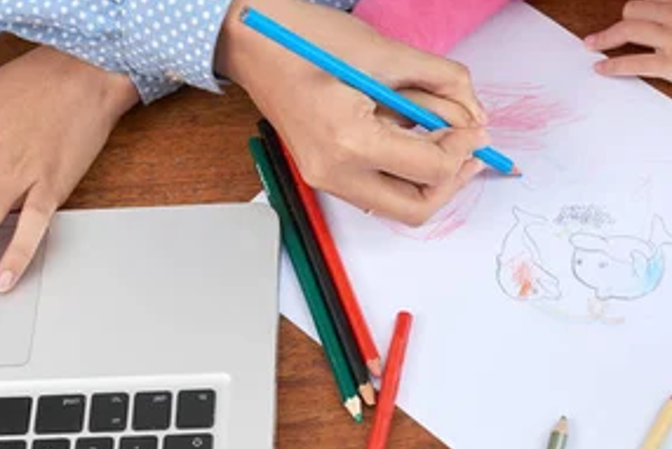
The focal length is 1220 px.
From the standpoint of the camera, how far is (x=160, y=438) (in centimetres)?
59

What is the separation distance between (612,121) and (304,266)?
20cm

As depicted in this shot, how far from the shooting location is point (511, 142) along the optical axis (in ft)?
2.26

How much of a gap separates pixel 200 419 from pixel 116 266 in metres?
0.11

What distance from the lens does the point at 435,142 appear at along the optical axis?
644 millimetres

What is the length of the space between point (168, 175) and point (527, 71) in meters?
0.22

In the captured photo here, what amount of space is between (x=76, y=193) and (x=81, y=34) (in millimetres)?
96

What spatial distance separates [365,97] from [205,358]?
0.55ft

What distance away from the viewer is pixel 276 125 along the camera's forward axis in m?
0.69

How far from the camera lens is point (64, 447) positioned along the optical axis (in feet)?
1.95

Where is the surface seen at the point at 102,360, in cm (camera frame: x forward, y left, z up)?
(63, 12, -7)

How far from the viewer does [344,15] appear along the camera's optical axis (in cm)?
71

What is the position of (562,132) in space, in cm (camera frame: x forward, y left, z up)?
(69, -13, 5)

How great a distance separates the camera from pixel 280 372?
62 centimetres

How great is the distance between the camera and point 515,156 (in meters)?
0.68

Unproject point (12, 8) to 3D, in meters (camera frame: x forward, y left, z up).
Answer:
(0.73, 0.19, 0.12)

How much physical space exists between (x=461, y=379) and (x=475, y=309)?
42 millimetres

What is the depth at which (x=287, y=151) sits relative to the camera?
0.69 meters
